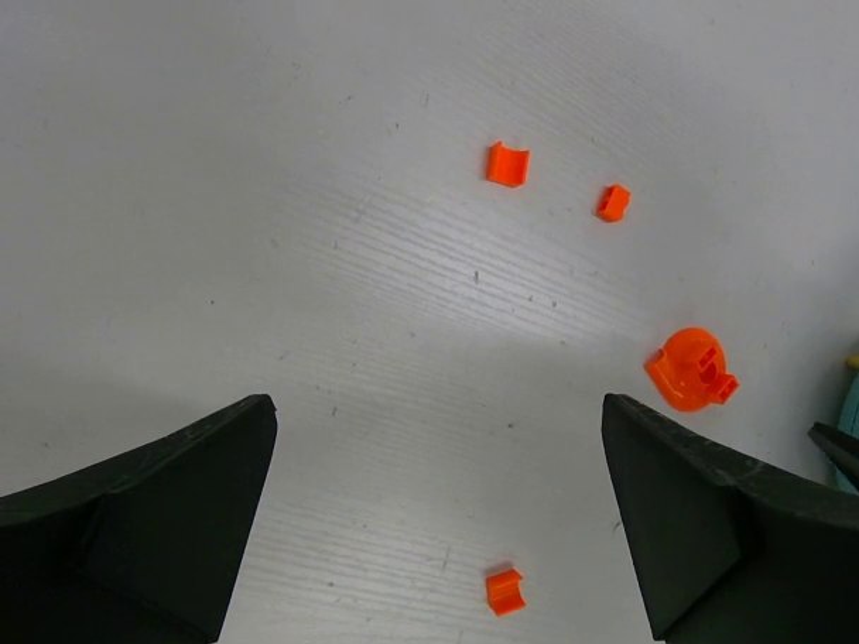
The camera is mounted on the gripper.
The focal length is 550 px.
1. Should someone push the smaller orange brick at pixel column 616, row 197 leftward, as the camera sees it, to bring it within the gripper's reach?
yes
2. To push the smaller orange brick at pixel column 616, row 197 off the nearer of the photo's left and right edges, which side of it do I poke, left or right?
left
